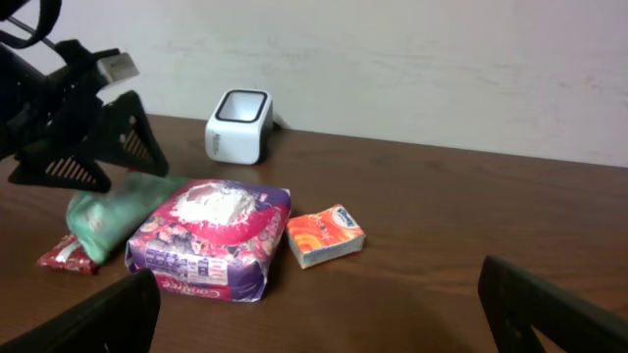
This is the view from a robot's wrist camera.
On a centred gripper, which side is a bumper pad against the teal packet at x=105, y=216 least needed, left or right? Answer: right
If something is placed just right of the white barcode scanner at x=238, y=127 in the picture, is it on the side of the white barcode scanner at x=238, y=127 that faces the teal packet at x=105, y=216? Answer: no
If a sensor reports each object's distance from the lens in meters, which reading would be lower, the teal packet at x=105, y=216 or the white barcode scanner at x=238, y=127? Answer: the teal packet
